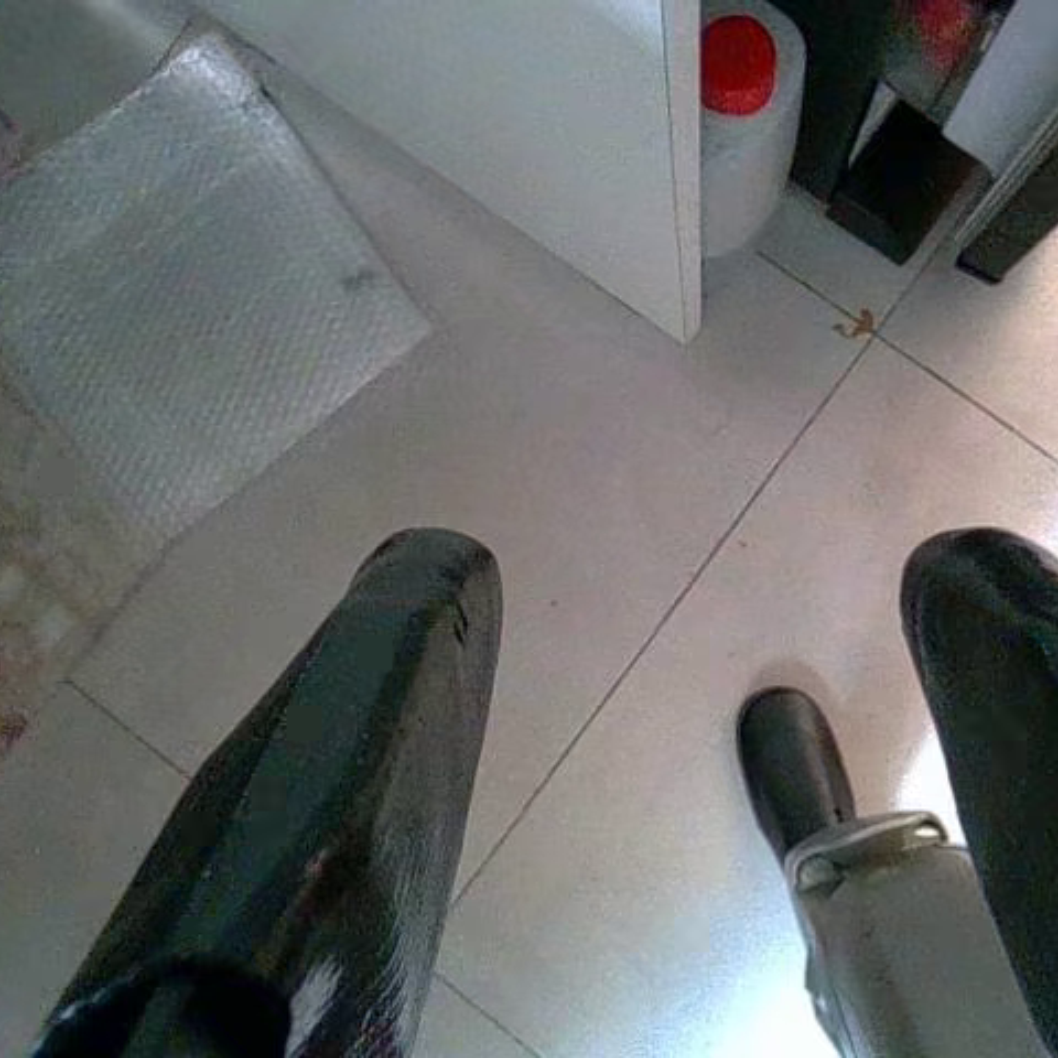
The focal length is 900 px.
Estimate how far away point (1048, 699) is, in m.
0.07
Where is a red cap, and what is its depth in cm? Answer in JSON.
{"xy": [739, 49], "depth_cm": 42.4}
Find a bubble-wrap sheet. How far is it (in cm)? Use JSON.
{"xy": [181, 296], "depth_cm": 67.3}
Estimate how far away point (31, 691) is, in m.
0.68
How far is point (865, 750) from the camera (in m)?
0.64
